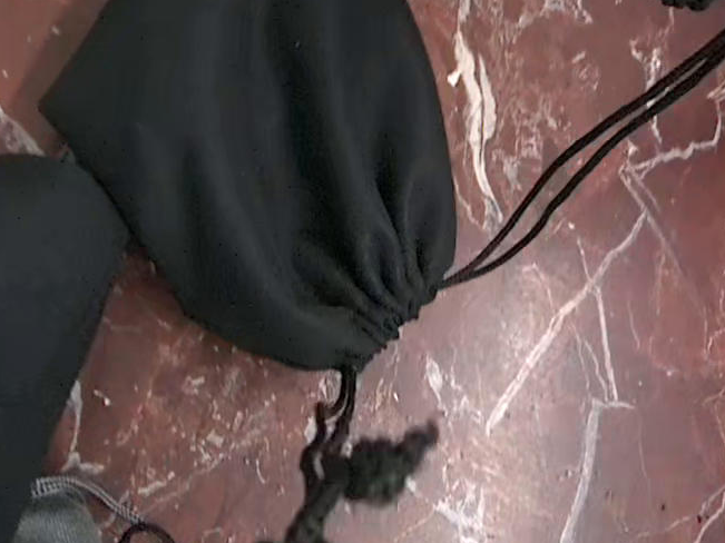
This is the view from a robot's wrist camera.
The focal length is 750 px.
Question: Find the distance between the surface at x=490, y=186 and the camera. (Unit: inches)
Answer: 15.8 in

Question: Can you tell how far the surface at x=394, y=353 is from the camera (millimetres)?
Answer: 366 mm

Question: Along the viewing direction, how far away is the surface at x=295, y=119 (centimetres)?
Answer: 30.6 cm

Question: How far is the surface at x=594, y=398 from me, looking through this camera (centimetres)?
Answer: 39.2 cm

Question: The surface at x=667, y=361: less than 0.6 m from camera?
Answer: yes

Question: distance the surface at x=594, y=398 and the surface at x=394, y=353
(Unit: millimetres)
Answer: 102 mm

